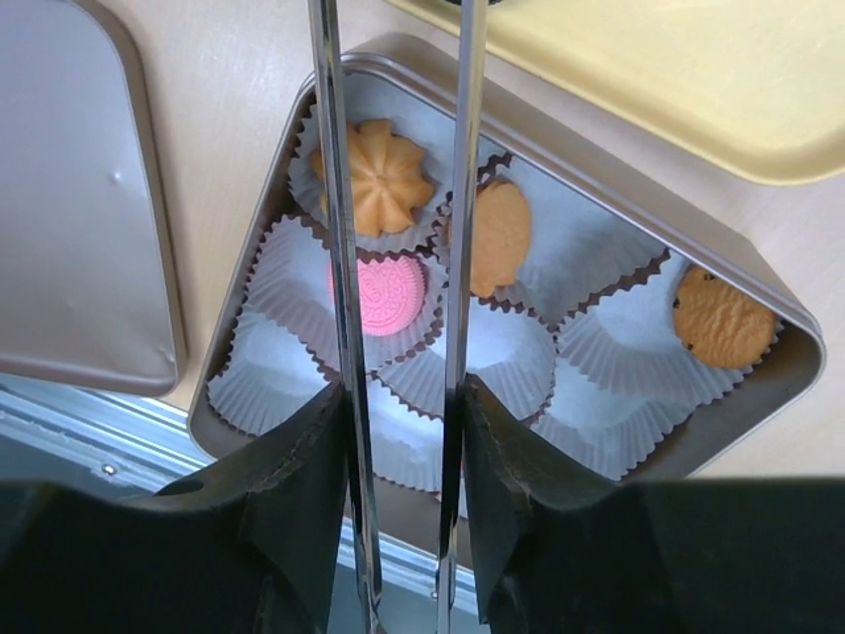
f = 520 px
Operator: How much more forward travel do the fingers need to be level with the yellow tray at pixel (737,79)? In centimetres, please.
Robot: 9.2 centimetres
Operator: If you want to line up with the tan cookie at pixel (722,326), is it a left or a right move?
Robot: right
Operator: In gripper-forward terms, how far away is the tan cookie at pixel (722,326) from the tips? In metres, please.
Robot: 0.040 metres
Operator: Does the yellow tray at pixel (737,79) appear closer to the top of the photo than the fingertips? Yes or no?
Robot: yes
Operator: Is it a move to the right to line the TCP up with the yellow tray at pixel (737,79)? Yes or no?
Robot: yes
